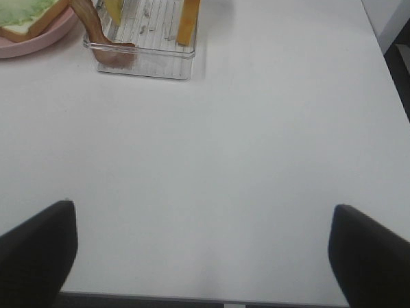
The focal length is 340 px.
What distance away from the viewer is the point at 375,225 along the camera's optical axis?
10.3 centimetres

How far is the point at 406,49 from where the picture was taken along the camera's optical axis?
5.011ft

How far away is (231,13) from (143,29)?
0.14 metres

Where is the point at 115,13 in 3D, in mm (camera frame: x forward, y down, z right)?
(477, -198, -126)

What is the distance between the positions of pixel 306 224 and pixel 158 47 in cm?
29.9

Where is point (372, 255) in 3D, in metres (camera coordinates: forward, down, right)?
(0.097, 0.028, 0.047)

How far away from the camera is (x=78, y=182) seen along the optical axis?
35.6 cm

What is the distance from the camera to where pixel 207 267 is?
0.32 meters

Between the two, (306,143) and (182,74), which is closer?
(306,143)

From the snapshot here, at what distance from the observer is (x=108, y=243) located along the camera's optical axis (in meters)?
0.33

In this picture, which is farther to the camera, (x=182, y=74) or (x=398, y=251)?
(x=182, y=74)

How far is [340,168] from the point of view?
1.296 ft

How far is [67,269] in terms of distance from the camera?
11.4 cm

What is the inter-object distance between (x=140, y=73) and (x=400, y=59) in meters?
1.47

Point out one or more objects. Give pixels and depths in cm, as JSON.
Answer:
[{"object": "plate", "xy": [29, 46], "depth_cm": 41.9}]

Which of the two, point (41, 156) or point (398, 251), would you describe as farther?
point (41, 156)

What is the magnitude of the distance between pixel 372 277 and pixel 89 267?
0.27 m

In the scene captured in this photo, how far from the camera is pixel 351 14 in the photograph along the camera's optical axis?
0.55 meters
